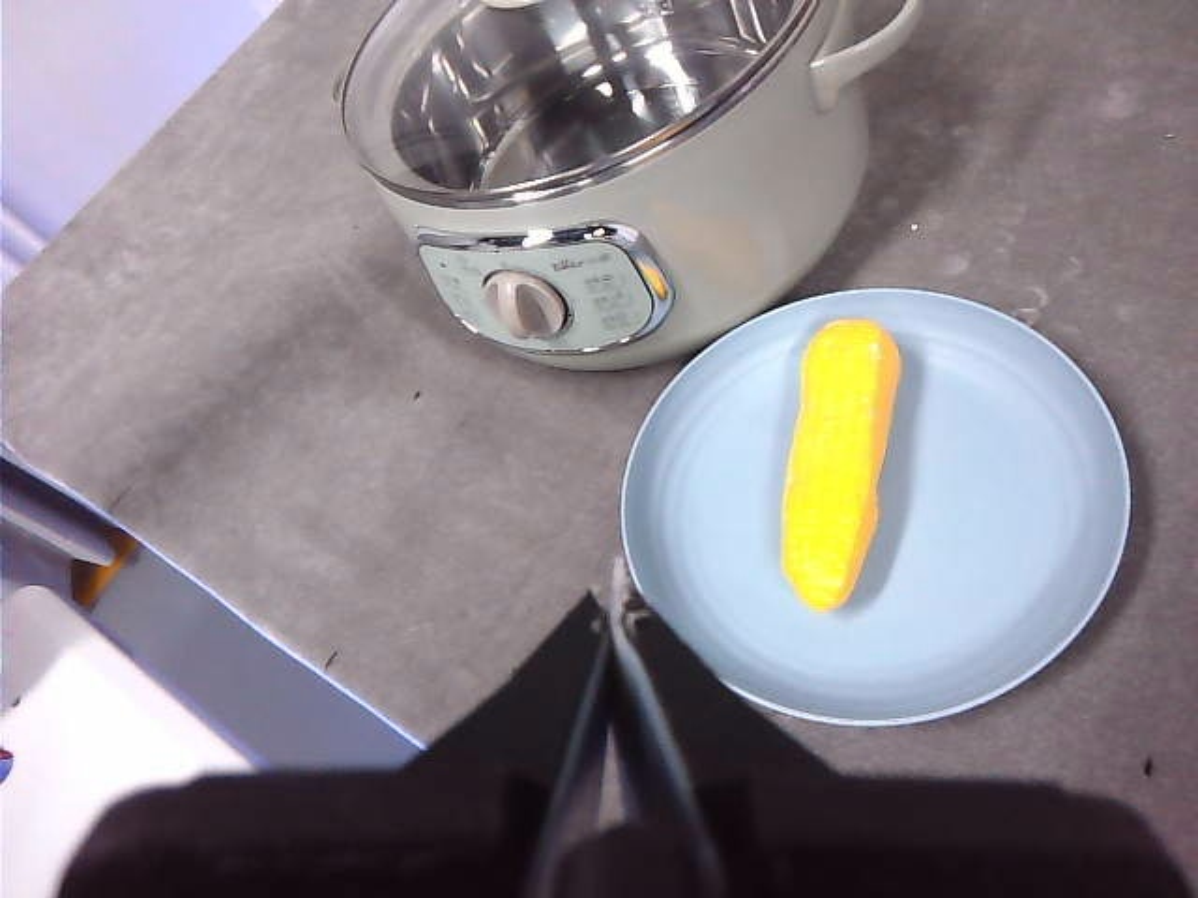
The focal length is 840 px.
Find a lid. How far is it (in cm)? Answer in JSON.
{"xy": [476, 101], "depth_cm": 48.2}
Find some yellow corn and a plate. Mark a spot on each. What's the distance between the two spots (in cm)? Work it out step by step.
Yellow corn: pixel (850, 363), depth ≈ 35.7 cm
Plate: pixel (1004, 491), depth ≈ 34.5 cm
Difference in the image plane ≈ 7.9 cm
Depth difference = 35.7 - 34.5 = 1.2 cm
Straight-line distance = sqrt(difference in the image plane^2 + depth difference^2) = sqrt(7.9^2 + 1.2^2) = 8.0 cm
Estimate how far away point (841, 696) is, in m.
0.323
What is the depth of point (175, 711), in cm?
43.2
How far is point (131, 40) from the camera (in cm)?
128.5
